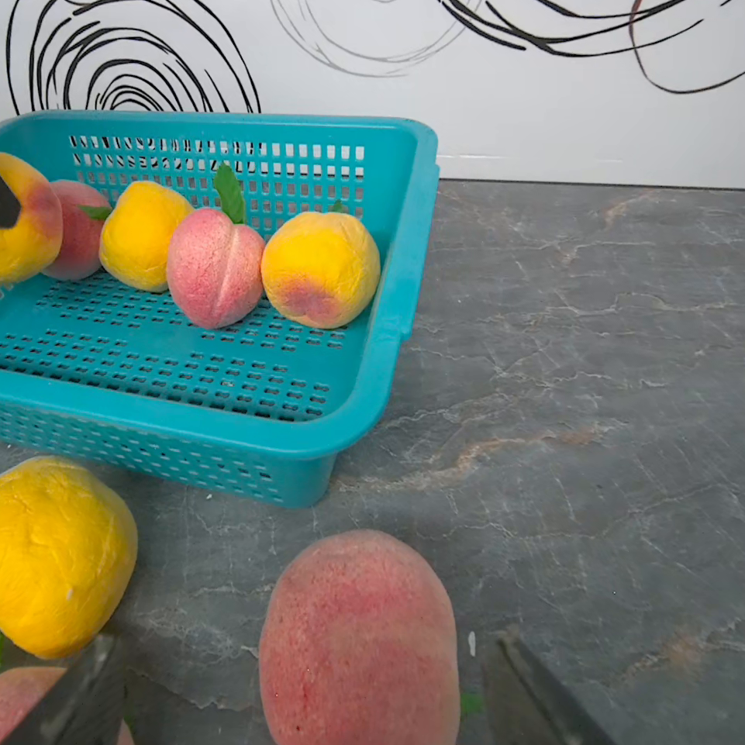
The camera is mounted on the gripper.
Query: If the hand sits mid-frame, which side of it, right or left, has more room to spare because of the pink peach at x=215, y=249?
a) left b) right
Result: b
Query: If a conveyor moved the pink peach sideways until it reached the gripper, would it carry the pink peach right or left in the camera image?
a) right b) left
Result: a
